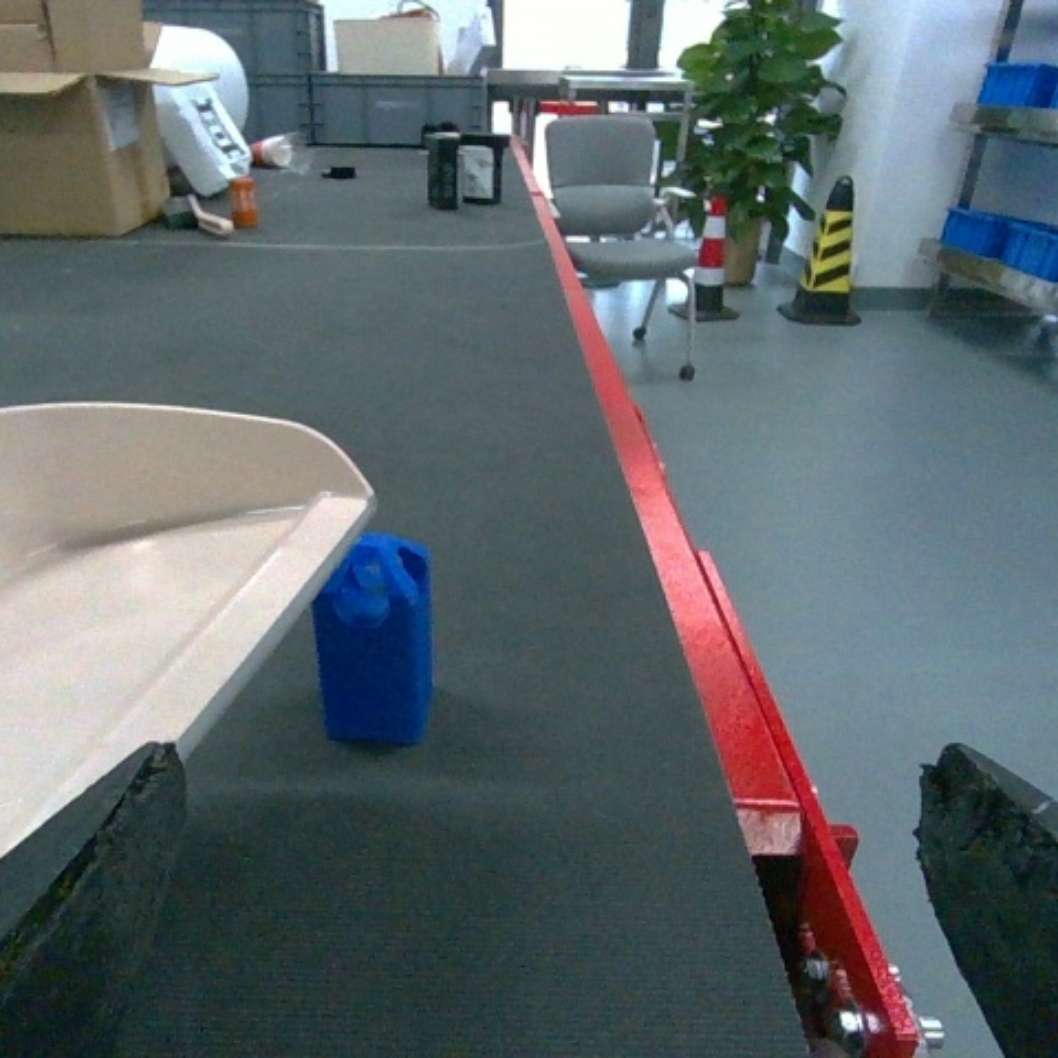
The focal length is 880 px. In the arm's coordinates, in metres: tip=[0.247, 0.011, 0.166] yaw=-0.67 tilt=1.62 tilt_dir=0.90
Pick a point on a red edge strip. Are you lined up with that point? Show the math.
Red edge strip: at (710, 638)
Spot straight below the gripper: below the image
Error right in the image ≈ 0.132 m
Error up in the image ≈ 0.336 m
Image right, in the arm's axes = (cos(yaw), sin(yaw)) = (cos(-0.67), sin(-0.67)) = (0.784, -0.621)
Image up, in the arm's axes = (-sin(yaw), cos(yaw)) = (0.621, 0.784)
Move = error right * image right + error up * image up = 0.132 * (0.784, -0.621) + 0.336 * (0.621, 0.784) = (0.312, 0.181) m
Target = tip + move = (0.247, 0.011) + (0.312, 0.181) = (0.559, 0.192) m
Length of the move = sqrt(0.312^2 + 0.181^2) = 0.361 m
Lined up (within 0.02 m)? 0.361 >= 0.02, so no
